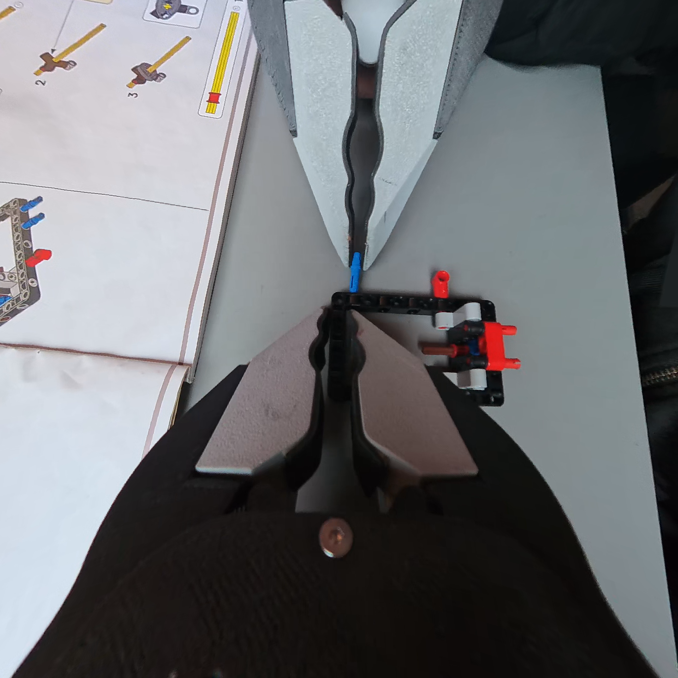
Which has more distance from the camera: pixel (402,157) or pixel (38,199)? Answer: pixel (38,199)
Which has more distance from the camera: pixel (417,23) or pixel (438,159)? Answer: pixel (438,159)
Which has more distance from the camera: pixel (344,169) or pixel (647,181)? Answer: pixel (647,181)
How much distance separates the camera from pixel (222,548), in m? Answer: 0.048 m
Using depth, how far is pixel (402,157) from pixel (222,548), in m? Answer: 0.143 m
